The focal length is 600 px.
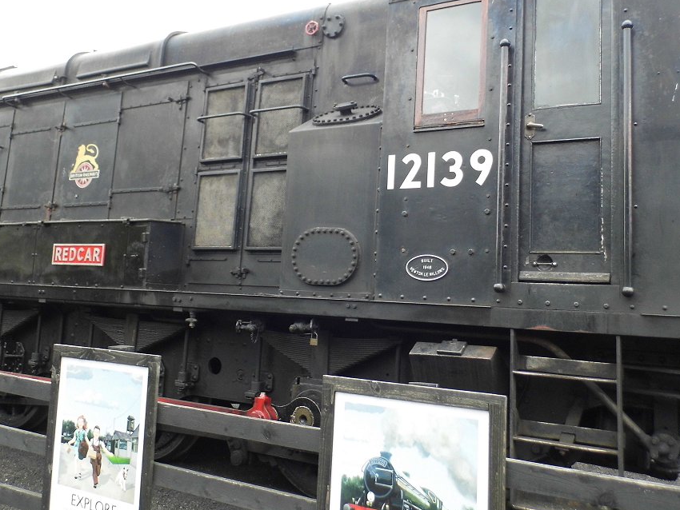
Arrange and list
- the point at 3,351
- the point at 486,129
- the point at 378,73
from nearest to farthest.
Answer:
the point at 486,129, the point at 378,73, the point at 3,351

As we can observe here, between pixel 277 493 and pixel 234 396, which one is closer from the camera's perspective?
pixel 277 493

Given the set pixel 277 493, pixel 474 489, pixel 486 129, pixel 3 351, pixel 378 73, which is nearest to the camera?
pixel 474 489

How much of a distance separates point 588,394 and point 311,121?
264 cm

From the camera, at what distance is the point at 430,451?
250 centimetres

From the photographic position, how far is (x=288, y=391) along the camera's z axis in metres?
4.81

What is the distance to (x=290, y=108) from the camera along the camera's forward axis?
4990mm

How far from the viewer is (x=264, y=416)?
175 inches

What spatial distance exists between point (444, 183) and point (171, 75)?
3.33 meters

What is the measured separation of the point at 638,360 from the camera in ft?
11.7

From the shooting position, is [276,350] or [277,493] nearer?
[277,493]

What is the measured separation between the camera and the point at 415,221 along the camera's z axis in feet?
12.6

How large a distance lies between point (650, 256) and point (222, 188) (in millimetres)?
3337

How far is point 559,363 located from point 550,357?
0.37ft

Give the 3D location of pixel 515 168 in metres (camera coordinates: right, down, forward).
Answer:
(1.04, -0.52, 3.63)

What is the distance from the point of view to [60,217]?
616cm

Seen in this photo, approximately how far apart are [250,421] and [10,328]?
14.0 feet

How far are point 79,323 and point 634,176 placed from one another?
16.1 feet

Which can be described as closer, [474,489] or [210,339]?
[474,489]

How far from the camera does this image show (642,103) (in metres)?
3.44

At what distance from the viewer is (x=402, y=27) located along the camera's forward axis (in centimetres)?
407

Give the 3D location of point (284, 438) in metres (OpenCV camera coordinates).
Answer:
(-0.27, 0.87, 2.91)

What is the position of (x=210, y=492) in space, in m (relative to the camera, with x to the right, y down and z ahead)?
(-0.65, 1.18, 3.05)
